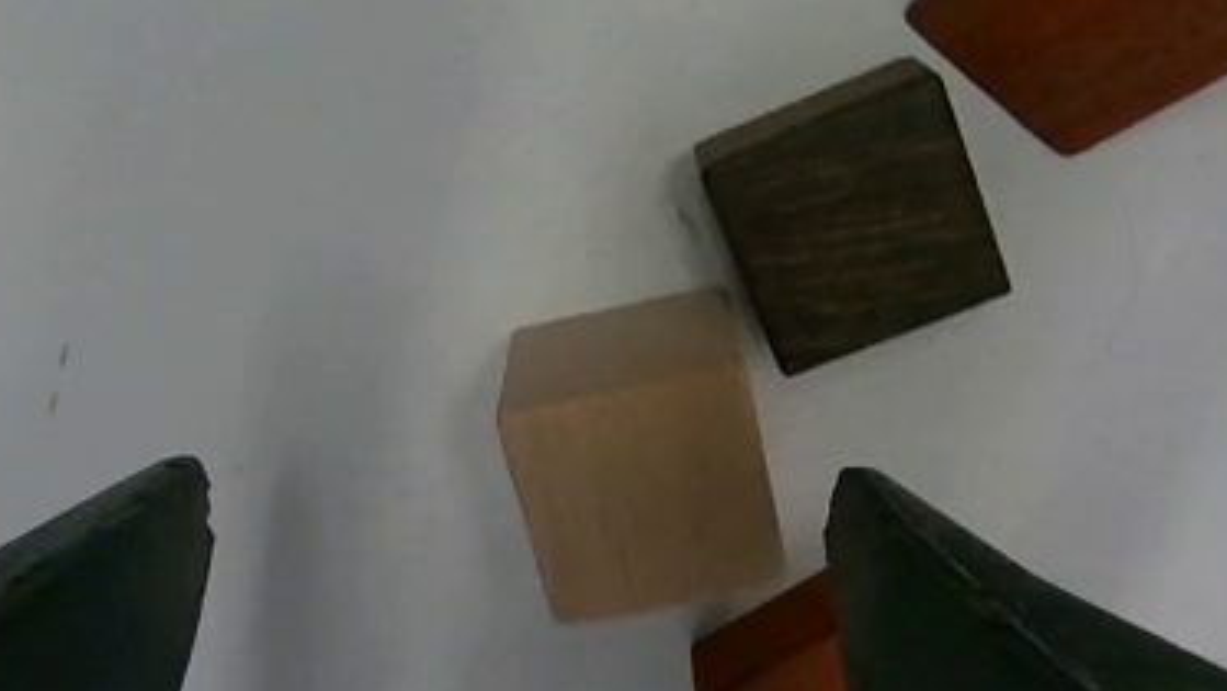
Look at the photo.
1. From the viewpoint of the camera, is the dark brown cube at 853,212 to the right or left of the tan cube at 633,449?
right
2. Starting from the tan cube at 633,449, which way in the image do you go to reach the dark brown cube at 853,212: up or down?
up
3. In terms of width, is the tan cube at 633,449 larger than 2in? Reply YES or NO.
NO
